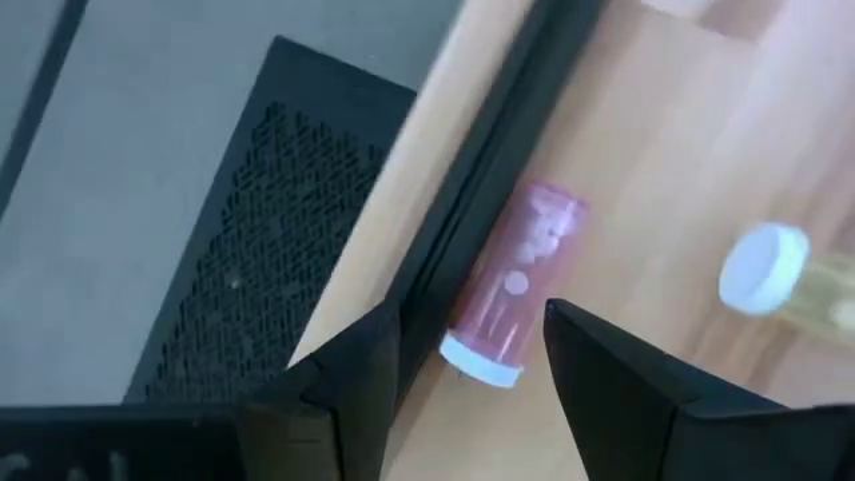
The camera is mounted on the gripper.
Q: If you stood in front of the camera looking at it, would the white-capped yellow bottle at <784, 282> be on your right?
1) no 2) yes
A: 1
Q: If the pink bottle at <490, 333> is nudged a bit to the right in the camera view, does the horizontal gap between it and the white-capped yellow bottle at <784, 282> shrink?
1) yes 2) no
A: 1
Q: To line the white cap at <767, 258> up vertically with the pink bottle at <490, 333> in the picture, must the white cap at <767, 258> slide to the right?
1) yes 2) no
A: 2
